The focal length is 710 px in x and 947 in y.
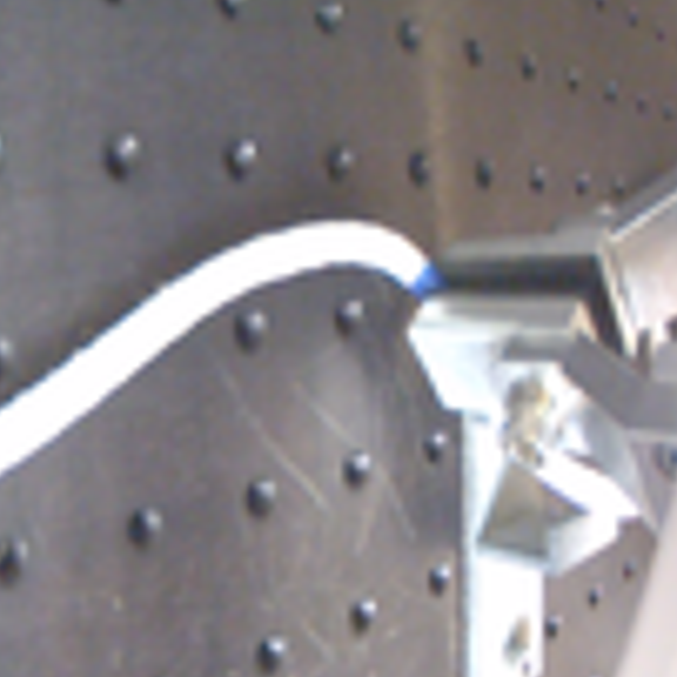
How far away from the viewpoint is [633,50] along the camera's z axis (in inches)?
9.87

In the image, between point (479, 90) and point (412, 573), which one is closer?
point (412, 573)

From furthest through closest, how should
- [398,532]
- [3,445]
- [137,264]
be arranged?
1. [398,532]
2. [137,264]
3. [3,445]

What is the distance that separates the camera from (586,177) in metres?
0.224

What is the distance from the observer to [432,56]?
179 millimetres

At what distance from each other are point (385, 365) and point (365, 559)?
0.112ft

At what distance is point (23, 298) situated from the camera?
0.113 meters

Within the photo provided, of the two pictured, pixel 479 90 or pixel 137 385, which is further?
pixel 479 90

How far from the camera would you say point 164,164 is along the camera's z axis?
13.1 centimetres

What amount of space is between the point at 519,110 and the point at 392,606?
0.368 feet

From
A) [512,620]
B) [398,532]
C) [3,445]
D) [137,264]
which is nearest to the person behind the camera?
[3,445]

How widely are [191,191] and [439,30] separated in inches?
3.26

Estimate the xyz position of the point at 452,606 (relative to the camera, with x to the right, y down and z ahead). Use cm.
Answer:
(3.0, 5.2, 17.9)

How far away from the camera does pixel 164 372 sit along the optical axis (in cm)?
13.1

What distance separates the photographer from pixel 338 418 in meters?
0.157

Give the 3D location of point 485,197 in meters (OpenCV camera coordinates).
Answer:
(0.040, -0.029, 0.190)

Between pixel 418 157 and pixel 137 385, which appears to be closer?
pixel 137 385

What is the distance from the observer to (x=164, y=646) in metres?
0.129

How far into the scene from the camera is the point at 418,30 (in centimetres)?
17.6

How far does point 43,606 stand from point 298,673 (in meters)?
0.058

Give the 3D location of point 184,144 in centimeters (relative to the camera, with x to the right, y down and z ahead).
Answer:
(-3.0, -2.8, 13.4)

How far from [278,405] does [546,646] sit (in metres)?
0.116

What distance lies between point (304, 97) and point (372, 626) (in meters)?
0.092
